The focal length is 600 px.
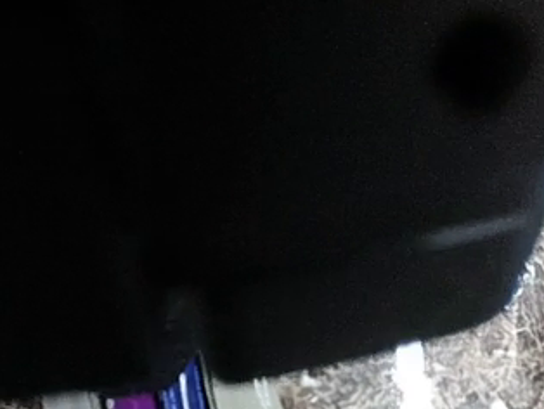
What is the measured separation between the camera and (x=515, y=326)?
14.2cm

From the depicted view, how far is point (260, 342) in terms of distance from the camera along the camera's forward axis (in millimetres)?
27

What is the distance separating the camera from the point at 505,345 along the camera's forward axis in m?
0.14

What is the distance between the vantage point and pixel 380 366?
0.14 meters

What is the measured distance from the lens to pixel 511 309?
0.14 m

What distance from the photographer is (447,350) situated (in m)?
0.14

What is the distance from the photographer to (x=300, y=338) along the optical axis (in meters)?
0.03

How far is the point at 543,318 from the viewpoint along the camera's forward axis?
0.14 metres

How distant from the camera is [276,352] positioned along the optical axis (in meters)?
0.03
